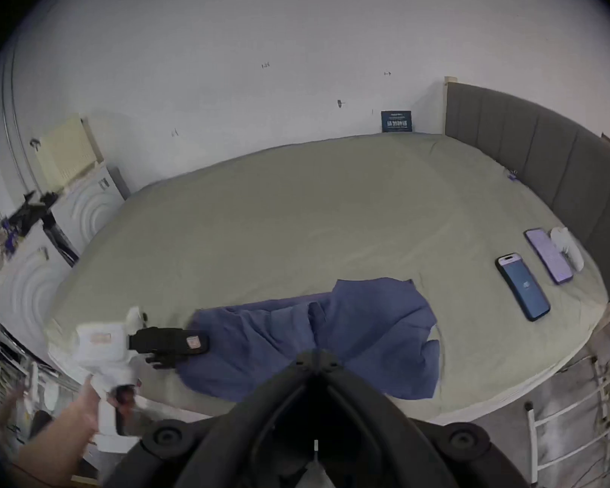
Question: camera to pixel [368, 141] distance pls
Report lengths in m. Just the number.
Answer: 0.927

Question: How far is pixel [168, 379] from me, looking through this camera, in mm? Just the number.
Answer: 277

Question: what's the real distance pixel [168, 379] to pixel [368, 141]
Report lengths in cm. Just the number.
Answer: 111.4

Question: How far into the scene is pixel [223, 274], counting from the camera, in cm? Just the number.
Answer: 43.1

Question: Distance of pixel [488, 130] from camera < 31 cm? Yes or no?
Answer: no

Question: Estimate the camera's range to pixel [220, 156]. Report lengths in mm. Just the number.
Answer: 1169

